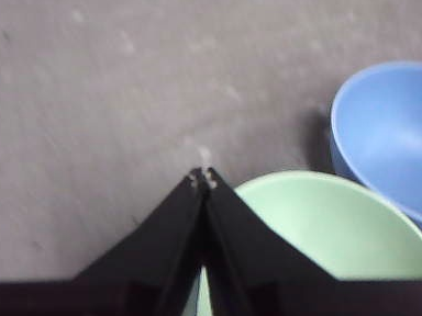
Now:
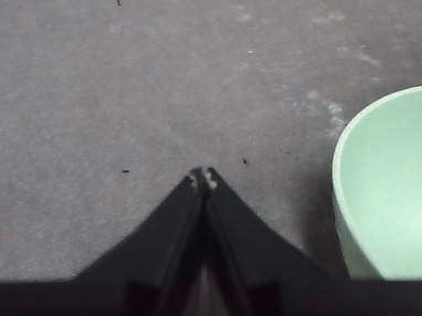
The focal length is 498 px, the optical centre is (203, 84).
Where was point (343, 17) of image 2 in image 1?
[214, 41]
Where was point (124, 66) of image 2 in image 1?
[22, 123]
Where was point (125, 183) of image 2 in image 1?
[38, 258]
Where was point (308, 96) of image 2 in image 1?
[184, 142]
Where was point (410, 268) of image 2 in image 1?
hidden
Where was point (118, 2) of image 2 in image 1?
[4, 36]
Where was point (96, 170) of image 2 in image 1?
[11, 247]
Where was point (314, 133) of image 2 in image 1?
hidden
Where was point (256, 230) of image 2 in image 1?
on the gripper
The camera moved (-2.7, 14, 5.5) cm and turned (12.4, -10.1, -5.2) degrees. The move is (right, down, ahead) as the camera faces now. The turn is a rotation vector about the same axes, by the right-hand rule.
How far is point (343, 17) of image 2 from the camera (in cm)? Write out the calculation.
Match in image 1: (214, 41)
Lens distortion: small
With the camera's turn undone = (214, 41) rotated by (-12.4, 10.1, 5.2) degrees = (303, 155)
Parallax in y = 155 - 17 = 138 px
Pixels from centre = 155 - 84 = 71 px
Depth = (focal length * move down - pixels from centre * move ahead) / parallax = (498 * 14 - 71 * 5.5) / 138 = (6972 - 390.5) / 138 = 6581.5 / 138 = 47.7 cm
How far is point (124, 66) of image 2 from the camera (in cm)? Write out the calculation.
Match in image 1: (22, 123)
Lens distortion: small
With the camera's turn undone = (22, 123) rotated by (-12.4, 10.1, 5.2) degrees = (104, 218)
Parallax in y = 218 - 66 = 152 px
Pixels from centre = 218 - 84 = 134 px
Depth = (focal length * move down - pixels from centre * move ahead) / parallax = (498 * 14 - 134 * 5.5) / 152 = (6972 - 737) / 152 = 6235 / 152 = 41.0 cm
